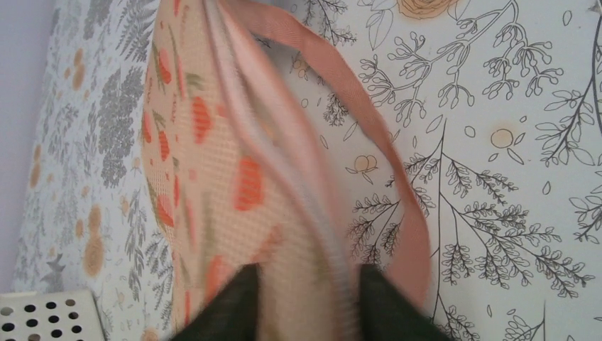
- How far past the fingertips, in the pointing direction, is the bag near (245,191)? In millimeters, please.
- 30 millimeters
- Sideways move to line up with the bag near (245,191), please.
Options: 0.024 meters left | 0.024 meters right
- 0.024 meters left
